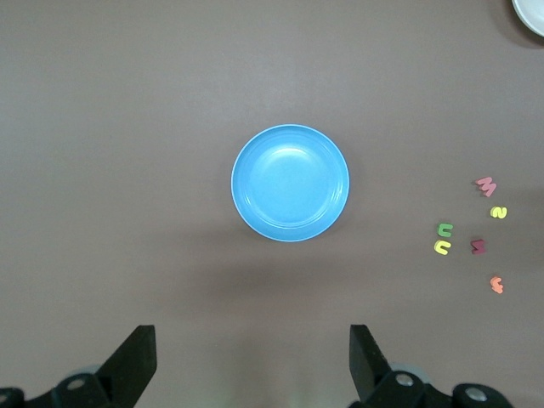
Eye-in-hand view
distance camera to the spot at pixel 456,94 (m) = 0.551
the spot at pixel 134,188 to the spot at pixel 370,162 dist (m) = 0.414
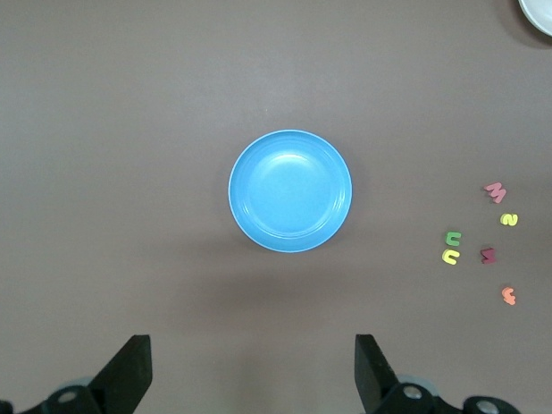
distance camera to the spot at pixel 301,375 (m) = 0.630
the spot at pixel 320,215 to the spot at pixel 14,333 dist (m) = 0.584
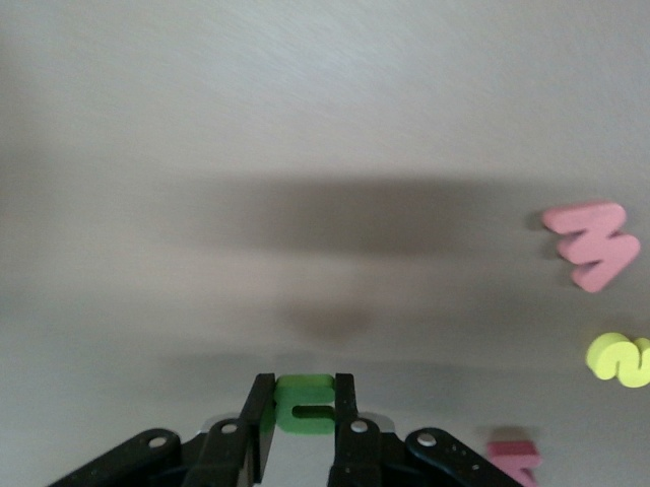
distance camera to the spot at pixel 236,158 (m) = 0.151
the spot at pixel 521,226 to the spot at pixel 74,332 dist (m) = 0.200
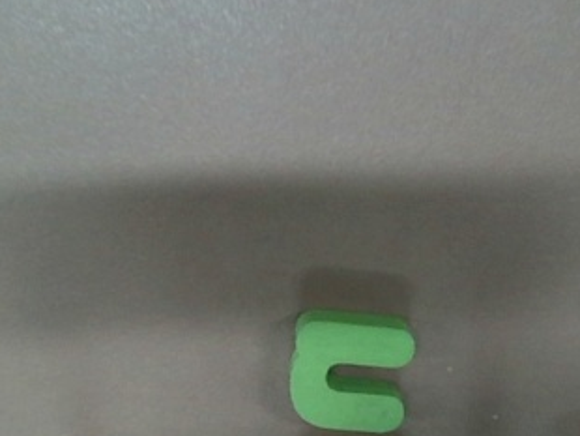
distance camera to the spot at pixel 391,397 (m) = 0.145
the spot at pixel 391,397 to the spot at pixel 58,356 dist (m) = 0.068
